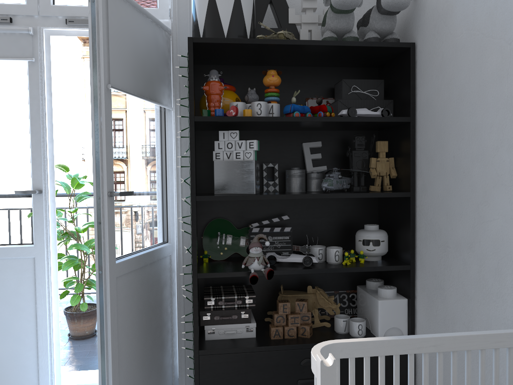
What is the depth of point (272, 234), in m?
2.00
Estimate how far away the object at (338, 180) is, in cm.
193.0
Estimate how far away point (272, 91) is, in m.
1.82
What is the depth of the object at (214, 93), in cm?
180.2
